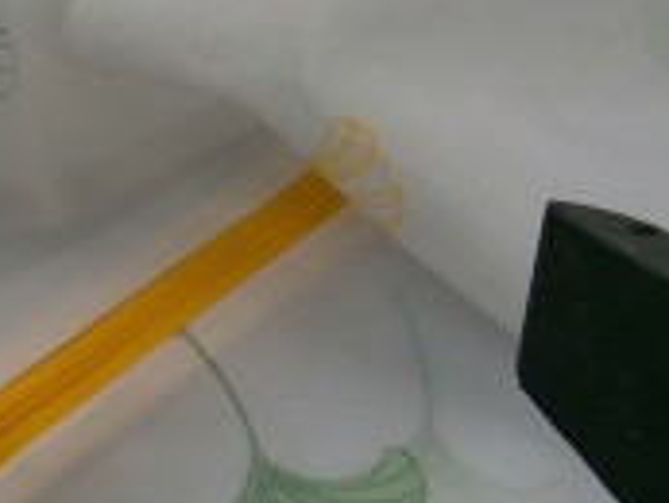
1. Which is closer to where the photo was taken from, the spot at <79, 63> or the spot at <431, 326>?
spot at <79, 63>
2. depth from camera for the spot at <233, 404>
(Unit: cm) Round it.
16
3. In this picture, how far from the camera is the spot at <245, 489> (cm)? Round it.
15
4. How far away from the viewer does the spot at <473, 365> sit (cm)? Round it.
17
